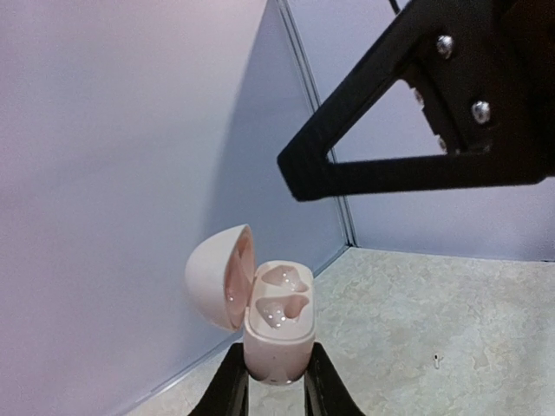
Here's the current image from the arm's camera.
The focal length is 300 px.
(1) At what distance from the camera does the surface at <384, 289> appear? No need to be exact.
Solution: 672 mm.
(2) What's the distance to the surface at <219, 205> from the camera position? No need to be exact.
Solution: 685 mm.
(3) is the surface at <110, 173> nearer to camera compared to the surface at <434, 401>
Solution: No.
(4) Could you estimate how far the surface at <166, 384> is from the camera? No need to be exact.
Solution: 552 mm.
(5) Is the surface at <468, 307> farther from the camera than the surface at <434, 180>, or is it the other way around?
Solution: The surface at <468, 307>.
